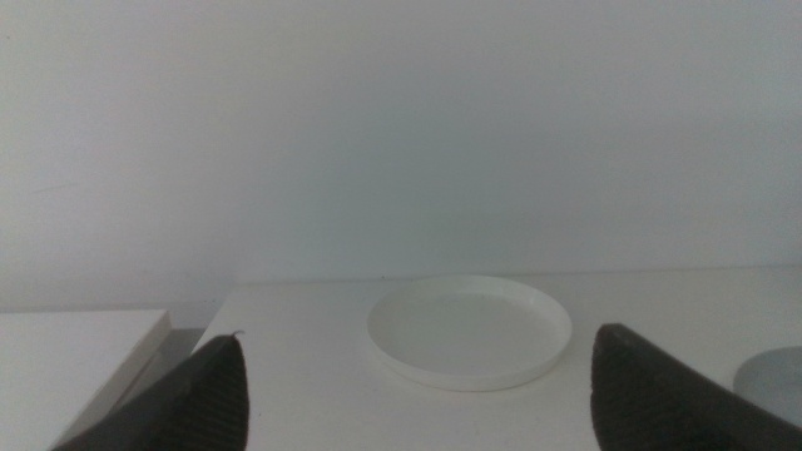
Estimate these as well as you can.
Prompt: Gripper needs to go left or right to reach the white bowl @ column 469, row 332?
Response: right

Prompt: Find the depth of the white bowl @ column 469, row 332. I need it in mm. Number only.
Response: 534

